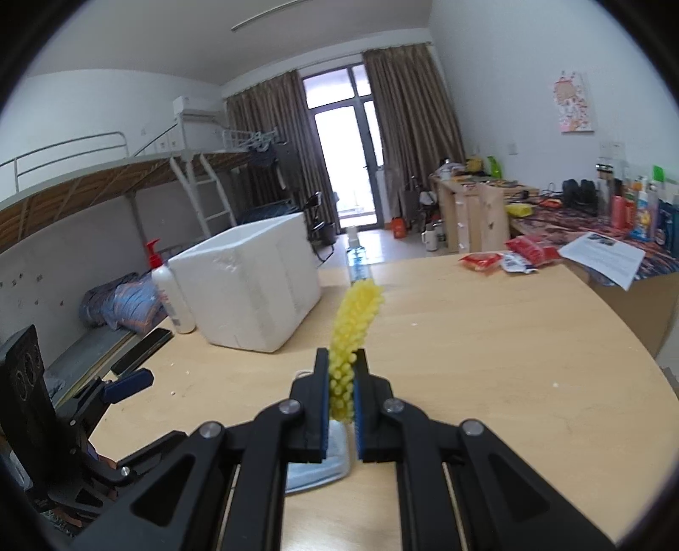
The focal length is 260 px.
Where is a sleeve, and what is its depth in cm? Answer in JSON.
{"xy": [352, 326], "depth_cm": 10.6}
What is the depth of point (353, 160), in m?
3.555
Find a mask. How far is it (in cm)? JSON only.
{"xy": [322, 474], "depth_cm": 17.1}
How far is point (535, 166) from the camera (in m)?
1.209
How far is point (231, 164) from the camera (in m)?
3.007
